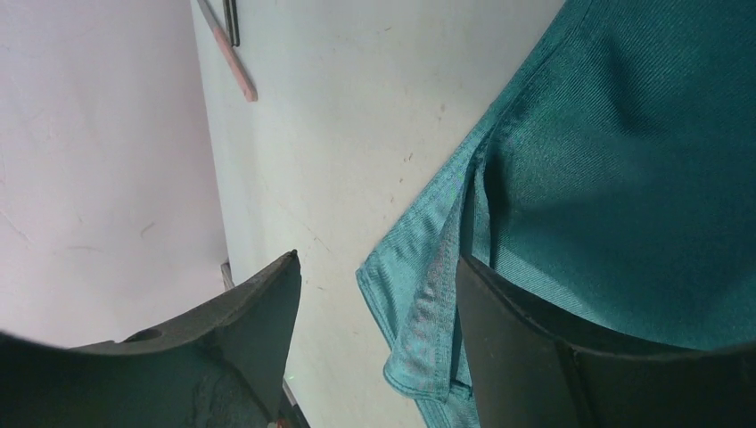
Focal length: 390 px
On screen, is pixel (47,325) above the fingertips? Nope
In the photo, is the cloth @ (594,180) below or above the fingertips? Above
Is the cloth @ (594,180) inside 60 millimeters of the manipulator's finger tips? Nope
